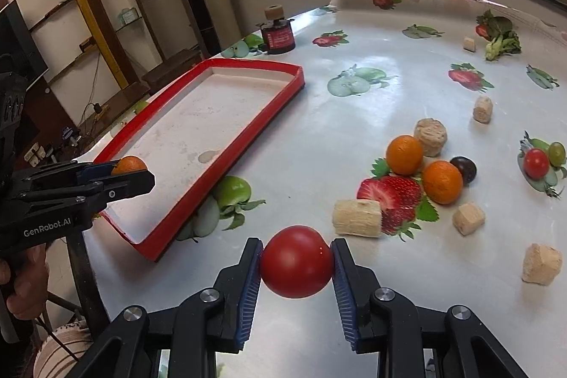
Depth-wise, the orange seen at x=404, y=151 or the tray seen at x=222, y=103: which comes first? Going with the orange.
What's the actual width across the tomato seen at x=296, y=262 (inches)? Around 1.2 inches across.
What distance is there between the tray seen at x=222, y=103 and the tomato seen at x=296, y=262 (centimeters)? ~31.0 centimeters
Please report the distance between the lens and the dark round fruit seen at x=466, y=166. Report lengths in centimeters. I'd say 19.1 centimeters.
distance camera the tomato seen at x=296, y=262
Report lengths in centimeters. That's 10.0 centimeters.
